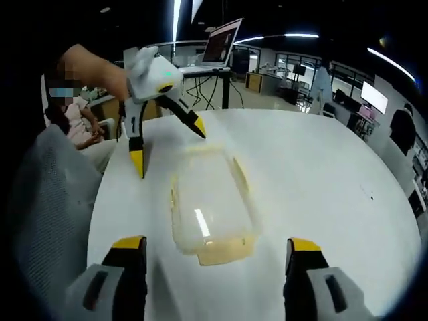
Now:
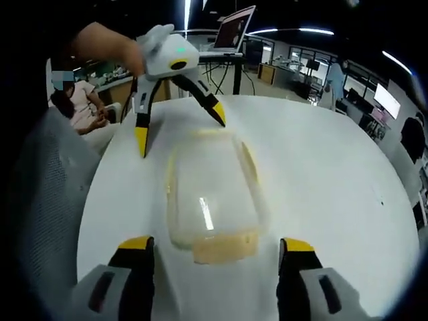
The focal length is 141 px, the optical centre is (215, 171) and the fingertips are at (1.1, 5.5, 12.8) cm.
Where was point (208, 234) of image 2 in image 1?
[209, 239]
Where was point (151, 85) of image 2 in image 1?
[139, 108]
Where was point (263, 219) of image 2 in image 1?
[257, 223]
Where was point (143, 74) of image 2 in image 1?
[130, 98]
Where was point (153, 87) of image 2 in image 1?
[141, 109]
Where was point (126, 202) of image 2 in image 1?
[131, 219]
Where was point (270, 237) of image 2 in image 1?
[265, 239]
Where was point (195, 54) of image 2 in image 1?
[180, 78]
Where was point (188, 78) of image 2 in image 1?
[170, 98]
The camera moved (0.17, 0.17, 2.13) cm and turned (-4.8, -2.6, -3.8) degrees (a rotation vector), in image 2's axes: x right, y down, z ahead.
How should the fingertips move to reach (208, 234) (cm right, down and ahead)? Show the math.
In image 1: (209, 239)
Lens distortion: small
Corrected for the turn = (209, 239) rotated by (4.8, 2.6, 3.8) degrees = (212, 225)
Shift in y = 225 − 234 = -9 px, too small to triangulate
Depth by eye ≈ 13.5 cm
Right of the camera ≈ -0.6 cm
Down from the camera ≈ 6.6 cm
Offset = (right, down, depth) − fingertips = (-0.6, 6.6, 13.5) − (1.1, 5.5, 12.8) = (-1.7, 1.1, 0.7) cm
Between the fingers? maybe
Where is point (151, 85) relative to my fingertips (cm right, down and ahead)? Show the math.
In image 1: (139, 108)
Lens distortion: too large to triangulate
Depth by eye ≈ 17.1 cm
Right of the camera ≈ -9.8 cm
Down from the camera ≈ -13.2 cm
Offset = (right, down, depth) − fingertips = (-9.8, -13.2, 17.1) − (1.1, 5.5, 12.8) = (-10.9, -18.7, 4.3) cm
Between the fingers? no
